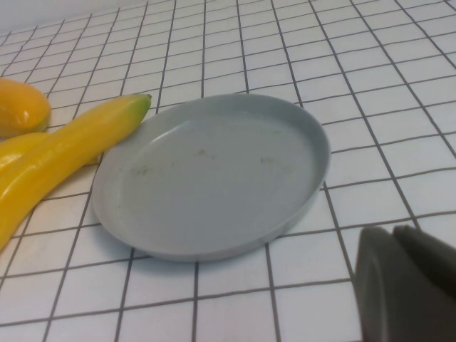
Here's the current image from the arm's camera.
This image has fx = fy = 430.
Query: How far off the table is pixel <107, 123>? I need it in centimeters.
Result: roughly 3.6 centimeters
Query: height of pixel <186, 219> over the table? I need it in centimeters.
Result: roughly 0.0 centimeters
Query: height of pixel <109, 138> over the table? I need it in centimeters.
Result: roughly 2.5 centimeters
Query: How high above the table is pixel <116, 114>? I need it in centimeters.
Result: roughly 3.8 centimeters
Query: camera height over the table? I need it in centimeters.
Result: roughly 22.2 centimeters
